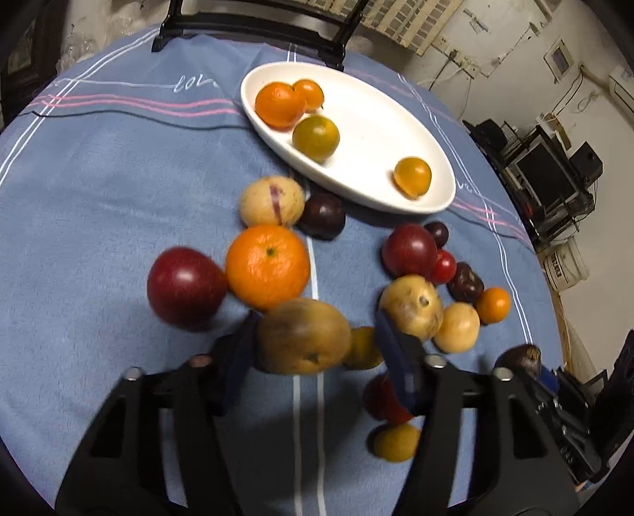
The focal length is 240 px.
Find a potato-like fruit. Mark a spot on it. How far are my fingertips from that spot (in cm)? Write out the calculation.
Where the fingertips would meet: pixel (316, 315), depth ≈ 13.1 cm
Potato-like fruit: pixel (274, 199), depth ≈ 13.0 cm
Ahead = object depth − fingertip depth = 13.0 − 13.1 = -0.1 cm
Right of the fingertips ≈ -2.3 cm
Down from the fingertips ≈ -6.3 cm
Distance = √(ahead² + right² + down²) = √((-0.1)² + (-2.3)² + (-6.3)²) = 6.7 cm
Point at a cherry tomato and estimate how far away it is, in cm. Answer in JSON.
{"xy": [443, 273], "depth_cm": 17.6}
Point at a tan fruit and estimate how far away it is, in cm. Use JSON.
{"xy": [302, 335], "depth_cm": 9.6}
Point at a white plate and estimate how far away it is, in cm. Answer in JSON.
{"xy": [379, 133], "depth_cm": 27.9}
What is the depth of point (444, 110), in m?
0.521
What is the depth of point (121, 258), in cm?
10.6
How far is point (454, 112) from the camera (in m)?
1.064
